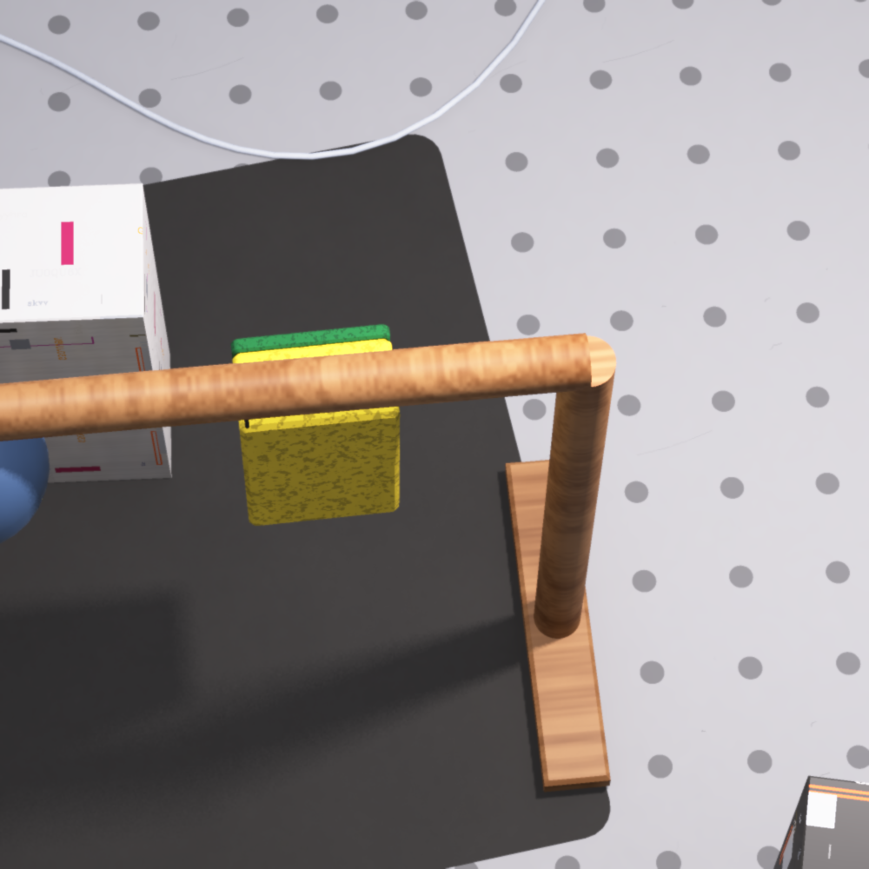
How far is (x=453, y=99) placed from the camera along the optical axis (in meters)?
1.533

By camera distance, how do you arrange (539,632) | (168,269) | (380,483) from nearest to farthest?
1. (380,483)
2. (539,632)
3. (168,269)

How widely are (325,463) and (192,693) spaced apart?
0.221m

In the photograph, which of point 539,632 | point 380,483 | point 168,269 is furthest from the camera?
point 168,269

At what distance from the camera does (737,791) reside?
4.547 ft

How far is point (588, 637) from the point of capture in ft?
4.605

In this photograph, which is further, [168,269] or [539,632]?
[168,269]

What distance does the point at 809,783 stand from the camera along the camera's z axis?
46.11 inches

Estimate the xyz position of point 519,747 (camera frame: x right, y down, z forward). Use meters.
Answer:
(0.039, 0.143, 1.394)

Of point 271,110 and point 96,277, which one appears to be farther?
point 271,110

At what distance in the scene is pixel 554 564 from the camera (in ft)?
4.346

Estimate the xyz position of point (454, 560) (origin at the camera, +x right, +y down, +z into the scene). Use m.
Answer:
(0.009, 0.059, 1.432)

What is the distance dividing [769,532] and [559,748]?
0.496 ft

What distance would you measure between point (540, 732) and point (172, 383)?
1.045ft

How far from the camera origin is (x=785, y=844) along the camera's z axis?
1.241m

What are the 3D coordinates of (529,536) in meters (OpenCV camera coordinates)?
(0.044, 0.048, 1.424)

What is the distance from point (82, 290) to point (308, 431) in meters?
0.158

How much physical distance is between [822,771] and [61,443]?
379 millimetres

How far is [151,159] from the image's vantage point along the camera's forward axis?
1521 millimetres

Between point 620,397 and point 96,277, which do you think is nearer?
point 96,277

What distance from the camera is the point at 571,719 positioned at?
1.387m

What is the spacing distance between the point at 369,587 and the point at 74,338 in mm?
204

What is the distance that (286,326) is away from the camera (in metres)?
1.482
